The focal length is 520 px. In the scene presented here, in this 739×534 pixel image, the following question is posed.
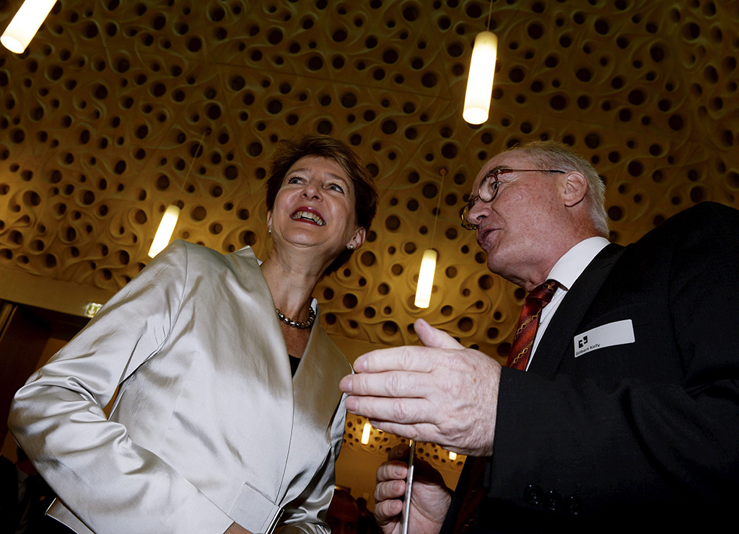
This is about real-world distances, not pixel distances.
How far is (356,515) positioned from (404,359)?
556 centimetres

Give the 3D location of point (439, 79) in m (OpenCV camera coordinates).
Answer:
(0.80, -2.15, 5.96)

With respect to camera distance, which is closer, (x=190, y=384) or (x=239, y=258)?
(x=190, y=384)

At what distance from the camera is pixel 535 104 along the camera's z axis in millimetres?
5867

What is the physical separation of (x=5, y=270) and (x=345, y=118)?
5.07 meters

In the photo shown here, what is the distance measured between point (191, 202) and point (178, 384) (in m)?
5.67

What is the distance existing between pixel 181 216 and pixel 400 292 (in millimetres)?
2947

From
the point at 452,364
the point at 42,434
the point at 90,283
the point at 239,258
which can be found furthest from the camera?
the point at 90,283

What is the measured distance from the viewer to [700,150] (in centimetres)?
549

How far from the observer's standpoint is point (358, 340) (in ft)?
22.1

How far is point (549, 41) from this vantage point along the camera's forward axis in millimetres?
5719

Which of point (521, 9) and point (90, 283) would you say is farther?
point (90, 283)

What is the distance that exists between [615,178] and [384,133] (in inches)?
105

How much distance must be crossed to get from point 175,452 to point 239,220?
18.0ft

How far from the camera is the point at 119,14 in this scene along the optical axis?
6.34m

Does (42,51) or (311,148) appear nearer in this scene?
(311,148)

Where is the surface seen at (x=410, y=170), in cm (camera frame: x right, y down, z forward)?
(49, -117, 629)

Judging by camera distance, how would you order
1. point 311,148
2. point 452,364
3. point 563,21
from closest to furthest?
point 452,364
point 311,148
point 563,21

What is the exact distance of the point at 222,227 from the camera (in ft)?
21.7

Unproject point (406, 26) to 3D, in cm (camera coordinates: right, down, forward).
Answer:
(43, -278, 602)

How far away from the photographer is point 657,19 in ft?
18.0

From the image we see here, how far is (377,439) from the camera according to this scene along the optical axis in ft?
30.1

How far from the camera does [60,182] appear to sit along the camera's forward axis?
671 centimetres
